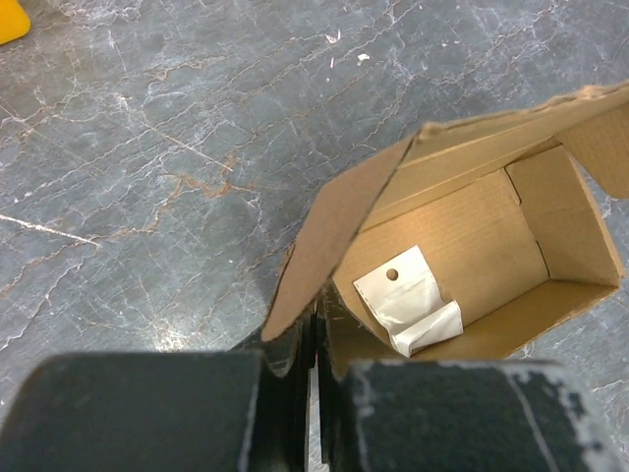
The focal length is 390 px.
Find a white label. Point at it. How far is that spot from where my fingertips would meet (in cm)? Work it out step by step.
Where the fingertips would meet: pixel (314, 287), depth ≈ 14.9 cm
White label: pixel (400, 294), depth ≈ 24.8 cm
Ahead = object depth − fingertip depth = 24.8 − 14.9 = 9.9 cm
Right of the fingertips ≈ 5.4 cm
Down from the fingertips ≈ 1.8 cm
Total distance = √(ahead² + right² + down²) = √(9.9² + 5.4² + 1.8²) = 11.4 cm
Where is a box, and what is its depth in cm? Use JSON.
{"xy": [487, 192], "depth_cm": 26.7}
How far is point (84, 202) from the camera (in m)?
0.226
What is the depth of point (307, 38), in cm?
26.3
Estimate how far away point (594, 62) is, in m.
0.305
